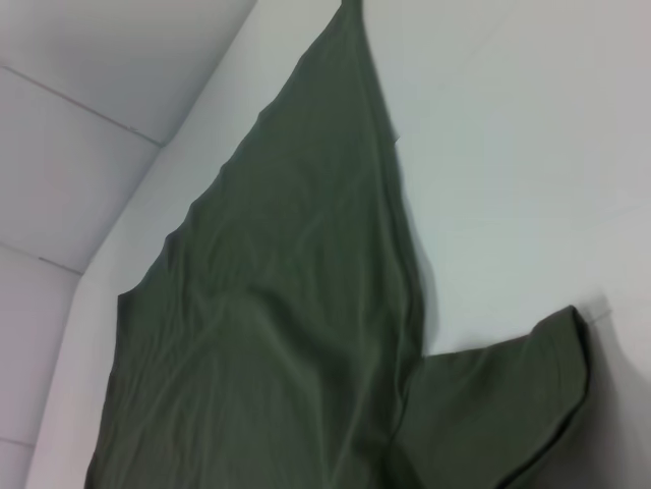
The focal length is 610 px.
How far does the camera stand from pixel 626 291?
0.775 ft

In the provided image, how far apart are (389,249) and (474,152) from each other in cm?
7.5

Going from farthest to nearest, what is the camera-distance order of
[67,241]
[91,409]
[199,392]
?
[67,241] → [91,409] → [199,392]

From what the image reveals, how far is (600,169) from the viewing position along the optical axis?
0.882ft

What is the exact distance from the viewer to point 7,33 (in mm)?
922

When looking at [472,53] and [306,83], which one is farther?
[306,83]

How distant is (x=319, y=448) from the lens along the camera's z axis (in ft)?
1.154

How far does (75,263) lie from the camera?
127.9cm

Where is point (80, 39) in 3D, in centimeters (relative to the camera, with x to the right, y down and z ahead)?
(-37.8, -31.4, 94.0)

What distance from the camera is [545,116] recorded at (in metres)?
0.310

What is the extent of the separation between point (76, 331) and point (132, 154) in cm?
32.9

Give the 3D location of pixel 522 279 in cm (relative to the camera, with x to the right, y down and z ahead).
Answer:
(8.7, 1.5, 28.1)

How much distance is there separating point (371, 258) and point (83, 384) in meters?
0.680

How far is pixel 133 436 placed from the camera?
0.632 meters

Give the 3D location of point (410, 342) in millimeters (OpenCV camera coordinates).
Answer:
(41, 50, 323)

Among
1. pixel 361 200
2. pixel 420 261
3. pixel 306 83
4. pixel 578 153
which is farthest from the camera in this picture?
pixel 306 83

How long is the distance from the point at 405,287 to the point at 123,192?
926 millimetres

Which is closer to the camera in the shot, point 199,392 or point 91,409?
point 199,392

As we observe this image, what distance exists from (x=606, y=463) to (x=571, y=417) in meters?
0.020

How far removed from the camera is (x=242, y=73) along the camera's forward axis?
84.2cm

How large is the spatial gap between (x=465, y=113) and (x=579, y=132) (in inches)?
3.66

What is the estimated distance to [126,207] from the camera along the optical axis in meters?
1.171

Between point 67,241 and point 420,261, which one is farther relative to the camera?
point 67,241
